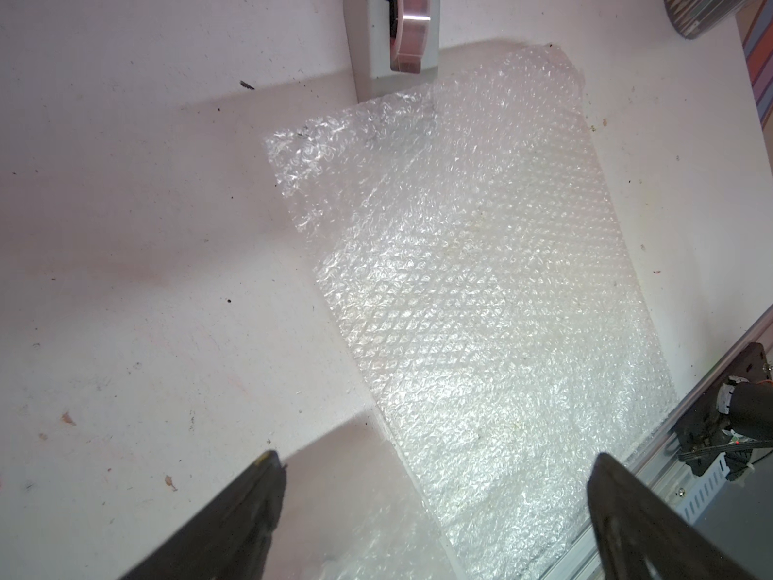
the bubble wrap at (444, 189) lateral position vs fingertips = 1 cm right.
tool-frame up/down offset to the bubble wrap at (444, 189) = 3 cm up.
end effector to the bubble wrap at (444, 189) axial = 21 cm.
